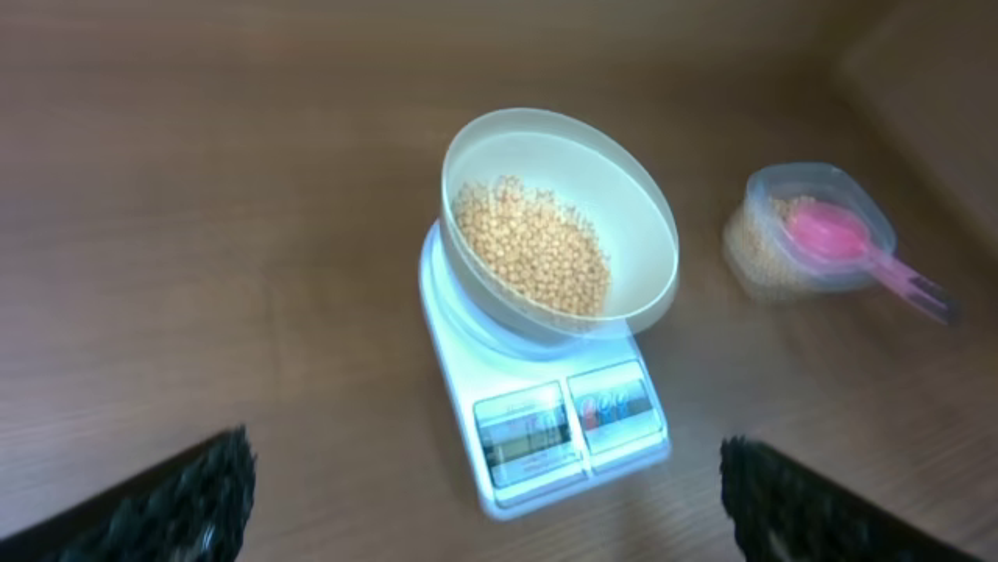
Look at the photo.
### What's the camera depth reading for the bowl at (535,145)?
~37.9 cm

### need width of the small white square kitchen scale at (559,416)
~17.0 cm

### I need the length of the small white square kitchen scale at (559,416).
~26.8 cm

